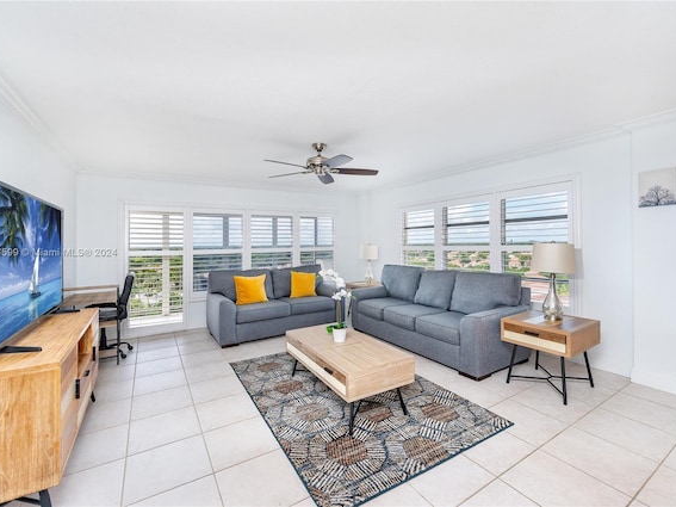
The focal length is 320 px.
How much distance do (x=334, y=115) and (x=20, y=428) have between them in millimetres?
2785

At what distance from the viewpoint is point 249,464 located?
6.58ft

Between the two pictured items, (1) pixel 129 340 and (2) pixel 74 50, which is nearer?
(2) pixel 74 50

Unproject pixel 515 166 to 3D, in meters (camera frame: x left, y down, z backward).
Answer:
(-2.26, -1.10, -4.00)

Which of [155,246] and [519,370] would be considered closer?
[519,370]

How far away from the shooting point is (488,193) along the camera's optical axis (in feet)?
14.1

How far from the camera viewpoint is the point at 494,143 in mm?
3552

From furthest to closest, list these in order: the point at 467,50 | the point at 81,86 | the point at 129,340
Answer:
1. the point at 129,340
2. the point at 81,86
3. the point at 467,50

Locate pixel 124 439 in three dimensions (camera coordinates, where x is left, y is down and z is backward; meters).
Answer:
(1.49, 1.31, -2.28)

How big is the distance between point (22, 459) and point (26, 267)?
3.66ft

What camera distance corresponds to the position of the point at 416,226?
5.52 meters

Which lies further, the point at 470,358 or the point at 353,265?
the point at 353,265

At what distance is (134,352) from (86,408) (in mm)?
1837

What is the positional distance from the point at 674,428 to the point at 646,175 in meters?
2.16

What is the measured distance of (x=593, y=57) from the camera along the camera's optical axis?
1928 mm

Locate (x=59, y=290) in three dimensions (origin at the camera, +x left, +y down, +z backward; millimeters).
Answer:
(2396, 318, -2810)

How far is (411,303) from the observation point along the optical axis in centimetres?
457

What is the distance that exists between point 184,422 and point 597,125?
4.50m

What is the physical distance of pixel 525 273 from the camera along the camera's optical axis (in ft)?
12.9

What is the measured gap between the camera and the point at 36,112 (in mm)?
2731

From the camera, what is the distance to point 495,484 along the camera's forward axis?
5.85 ft

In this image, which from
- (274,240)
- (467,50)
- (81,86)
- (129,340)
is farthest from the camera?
(274,240)

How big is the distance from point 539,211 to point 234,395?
3909mm
